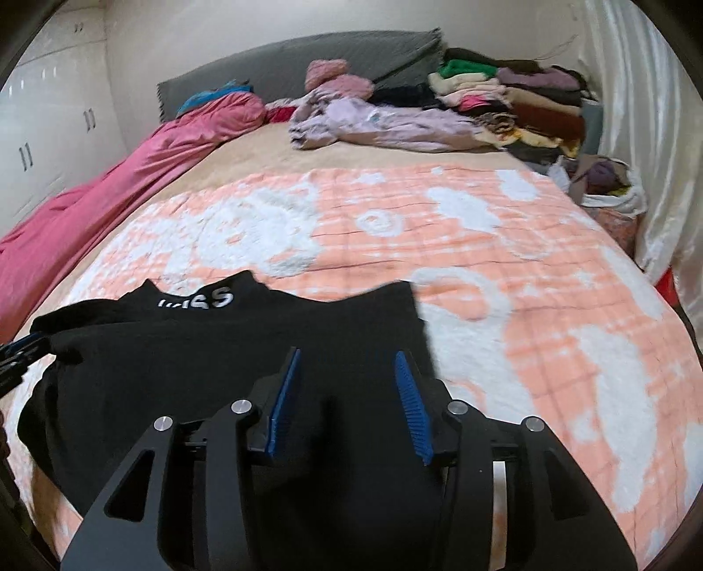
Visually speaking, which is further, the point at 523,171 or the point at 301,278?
the point at 523,171

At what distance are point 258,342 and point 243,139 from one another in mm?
1193

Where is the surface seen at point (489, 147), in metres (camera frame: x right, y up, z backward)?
(0.389, 0.393, -0.603)

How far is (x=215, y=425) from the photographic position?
6.5 cm

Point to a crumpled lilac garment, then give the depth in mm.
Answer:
[374,123], 693 mm

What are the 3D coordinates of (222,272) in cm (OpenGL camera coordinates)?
(-14.5, 1.9, -28.5)

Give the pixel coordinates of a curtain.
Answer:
(650, 132)

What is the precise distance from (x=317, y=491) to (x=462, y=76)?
1.692 metres

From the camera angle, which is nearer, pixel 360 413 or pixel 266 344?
pixel 360 413

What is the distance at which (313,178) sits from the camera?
18.23 inches

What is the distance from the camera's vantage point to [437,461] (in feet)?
0.198

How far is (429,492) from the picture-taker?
101mm

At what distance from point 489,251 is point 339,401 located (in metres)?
0.225

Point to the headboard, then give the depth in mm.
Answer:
(286, 62), 1321 mm

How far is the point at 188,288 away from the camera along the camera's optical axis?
0.883 ft

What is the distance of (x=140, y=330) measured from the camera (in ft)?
0.635

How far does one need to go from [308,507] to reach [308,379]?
80mm

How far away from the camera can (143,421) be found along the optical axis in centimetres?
13.8

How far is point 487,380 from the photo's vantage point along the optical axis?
0.162 m

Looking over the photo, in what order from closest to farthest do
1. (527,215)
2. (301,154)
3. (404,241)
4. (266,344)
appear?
(266,344) → (404,241) → (527,215) → (301,154)
